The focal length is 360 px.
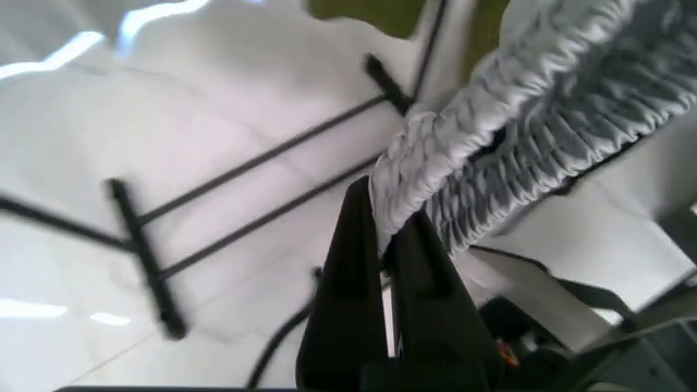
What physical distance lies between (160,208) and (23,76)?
1.902ft

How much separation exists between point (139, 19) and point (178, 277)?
29.99 inches

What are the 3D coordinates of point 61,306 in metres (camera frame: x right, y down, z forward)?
(-0.603, 0.232, 0.746)

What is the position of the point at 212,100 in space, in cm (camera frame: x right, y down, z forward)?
(-35.1, -25.6, 93.7)

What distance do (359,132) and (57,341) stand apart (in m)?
0.80

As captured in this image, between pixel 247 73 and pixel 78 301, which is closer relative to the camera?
pixel 78 301

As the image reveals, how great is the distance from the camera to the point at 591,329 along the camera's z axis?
51.4 cm

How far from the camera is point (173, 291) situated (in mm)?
761

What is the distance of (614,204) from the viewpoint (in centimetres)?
84.3

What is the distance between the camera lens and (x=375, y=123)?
91.7 centimetres

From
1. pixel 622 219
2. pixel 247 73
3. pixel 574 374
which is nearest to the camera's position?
pixel 574 374

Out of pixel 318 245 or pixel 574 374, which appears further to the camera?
pixel 318 245

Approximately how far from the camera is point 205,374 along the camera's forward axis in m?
0.71

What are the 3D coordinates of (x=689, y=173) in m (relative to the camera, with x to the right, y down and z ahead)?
(0.854, -0.059, 0.872)

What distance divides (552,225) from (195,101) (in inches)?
37.09

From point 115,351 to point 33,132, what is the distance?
23.95 inches

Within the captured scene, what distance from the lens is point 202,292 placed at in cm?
76.2

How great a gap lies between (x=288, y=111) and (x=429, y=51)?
0.40m

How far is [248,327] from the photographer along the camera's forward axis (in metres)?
0.74

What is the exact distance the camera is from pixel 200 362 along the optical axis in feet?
2.34

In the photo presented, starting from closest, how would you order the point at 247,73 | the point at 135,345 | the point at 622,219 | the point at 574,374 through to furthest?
the point at 574,374 < the point at 135,345 < the point at 622,219 < the point at 247,73

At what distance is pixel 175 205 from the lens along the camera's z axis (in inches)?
32.60
